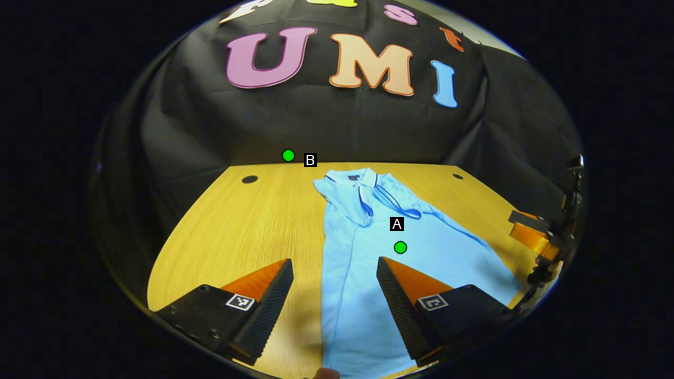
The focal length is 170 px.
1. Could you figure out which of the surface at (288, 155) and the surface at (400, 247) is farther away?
The surface at (288, 155).
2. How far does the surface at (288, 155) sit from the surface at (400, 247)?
0.522 m.
